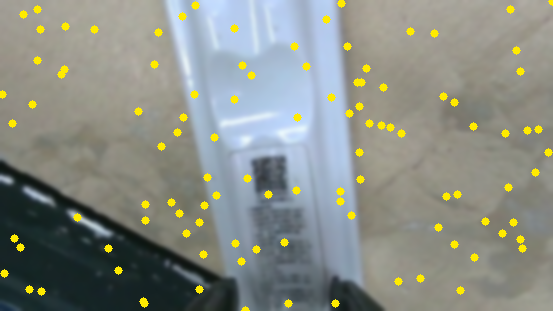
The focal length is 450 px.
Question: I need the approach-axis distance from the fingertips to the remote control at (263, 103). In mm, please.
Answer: roughly 30 mm

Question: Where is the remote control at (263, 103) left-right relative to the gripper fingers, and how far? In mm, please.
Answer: 6 mm to the left

